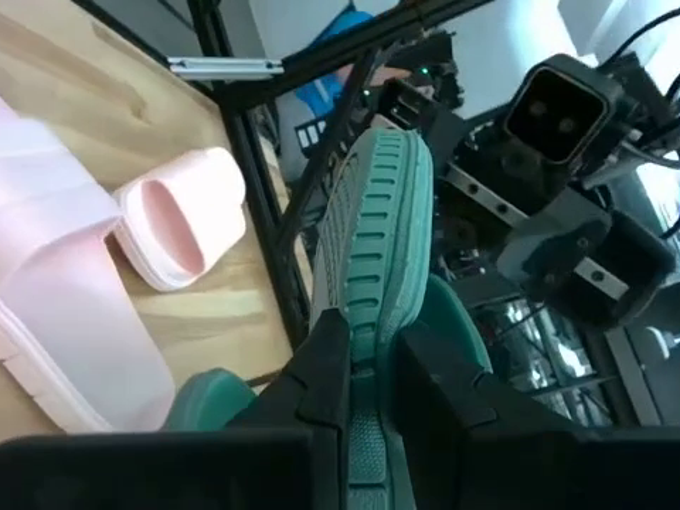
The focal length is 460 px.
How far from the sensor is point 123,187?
1.191 ft

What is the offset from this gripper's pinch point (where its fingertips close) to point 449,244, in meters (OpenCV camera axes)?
(0.058, -0.025, 0.176)

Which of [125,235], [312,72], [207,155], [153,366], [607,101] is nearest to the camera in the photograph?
[607,101]

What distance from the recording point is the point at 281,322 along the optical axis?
1.983 feet

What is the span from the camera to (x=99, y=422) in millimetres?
253

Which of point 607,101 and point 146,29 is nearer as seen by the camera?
point 607,101

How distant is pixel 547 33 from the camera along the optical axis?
3470mm

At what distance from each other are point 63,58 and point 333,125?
1.090ft

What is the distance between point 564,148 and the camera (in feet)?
0.839

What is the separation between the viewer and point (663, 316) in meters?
3.412

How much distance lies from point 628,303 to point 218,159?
0.389m

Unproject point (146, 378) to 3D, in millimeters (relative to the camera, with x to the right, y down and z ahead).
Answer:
(-125, 80, 296)

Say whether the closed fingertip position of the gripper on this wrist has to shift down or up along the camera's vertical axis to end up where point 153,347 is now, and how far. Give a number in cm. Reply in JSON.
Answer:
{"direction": "down", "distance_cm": 4.5}

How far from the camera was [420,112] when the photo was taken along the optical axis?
0.892ft

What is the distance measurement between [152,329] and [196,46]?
46.0cm

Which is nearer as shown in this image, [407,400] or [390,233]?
[407,400]

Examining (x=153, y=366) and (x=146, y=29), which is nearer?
(x=153, y=366)

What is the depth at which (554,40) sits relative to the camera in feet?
11.340

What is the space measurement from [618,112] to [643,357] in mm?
3979

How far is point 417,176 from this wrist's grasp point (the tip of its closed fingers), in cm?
4.0

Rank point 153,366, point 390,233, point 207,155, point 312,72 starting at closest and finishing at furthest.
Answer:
point 390,233 → point 153,366 → point 207,155 → point 312,72

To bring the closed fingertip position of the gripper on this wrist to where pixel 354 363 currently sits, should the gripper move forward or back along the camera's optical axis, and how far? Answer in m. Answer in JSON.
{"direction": "back", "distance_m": 0.018}

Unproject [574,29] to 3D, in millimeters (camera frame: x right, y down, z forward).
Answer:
(1731, -1669, 3382)

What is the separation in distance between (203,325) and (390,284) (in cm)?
36.5

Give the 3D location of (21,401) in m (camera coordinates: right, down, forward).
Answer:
(-0.170, 0.078, 0.242)

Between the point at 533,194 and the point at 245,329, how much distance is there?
348 mm

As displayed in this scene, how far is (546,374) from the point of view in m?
3.740
